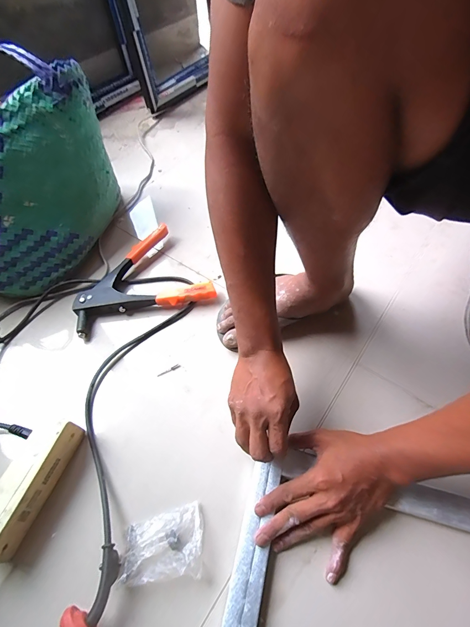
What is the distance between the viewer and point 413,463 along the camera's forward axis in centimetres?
32.9

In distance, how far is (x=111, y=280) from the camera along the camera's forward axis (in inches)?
22.95

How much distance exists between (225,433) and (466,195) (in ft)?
1.42

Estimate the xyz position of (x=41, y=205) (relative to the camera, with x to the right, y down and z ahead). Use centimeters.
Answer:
(-33.3, -18.6, 55.3)

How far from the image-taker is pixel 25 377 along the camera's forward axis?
75.4cm

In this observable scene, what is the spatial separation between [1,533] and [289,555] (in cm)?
32.3

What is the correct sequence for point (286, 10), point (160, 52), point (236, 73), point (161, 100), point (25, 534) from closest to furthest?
point (286, 10) → point (236, 73) → point (25, 534) → point (161, 100) → point (160, 52)

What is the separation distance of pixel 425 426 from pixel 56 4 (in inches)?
49.57

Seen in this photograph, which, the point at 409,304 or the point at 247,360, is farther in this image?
the point at 409,304

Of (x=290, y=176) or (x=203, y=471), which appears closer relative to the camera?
(x=290, y=176)

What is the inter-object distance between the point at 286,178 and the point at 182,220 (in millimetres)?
470

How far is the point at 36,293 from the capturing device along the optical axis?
592mm

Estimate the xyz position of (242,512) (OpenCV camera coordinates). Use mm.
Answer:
(9, 247, 399)

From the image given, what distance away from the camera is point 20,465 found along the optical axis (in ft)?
1.27

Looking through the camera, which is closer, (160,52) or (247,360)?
(247,360)

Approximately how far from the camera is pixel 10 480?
0.38 metres

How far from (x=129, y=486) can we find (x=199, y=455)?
9.5 cm

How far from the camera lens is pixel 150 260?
647 mm

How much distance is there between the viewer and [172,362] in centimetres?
51.9

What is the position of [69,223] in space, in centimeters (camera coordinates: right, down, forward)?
(-30.1, -16.4, 58.5)

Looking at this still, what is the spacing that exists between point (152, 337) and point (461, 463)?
433 millimetres

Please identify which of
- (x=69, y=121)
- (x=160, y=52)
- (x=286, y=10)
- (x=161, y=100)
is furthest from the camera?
(x=160, y=52)

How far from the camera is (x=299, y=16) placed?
16.1 cm
